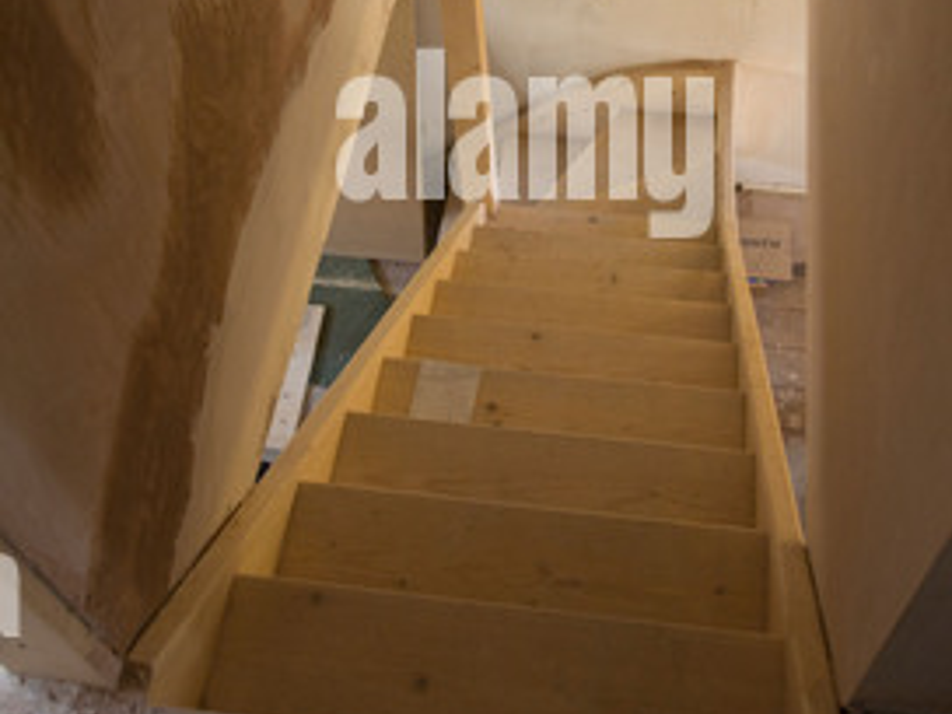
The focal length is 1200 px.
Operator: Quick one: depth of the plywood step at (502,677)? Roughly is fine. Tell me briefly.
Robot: Looks like 1.6 m.
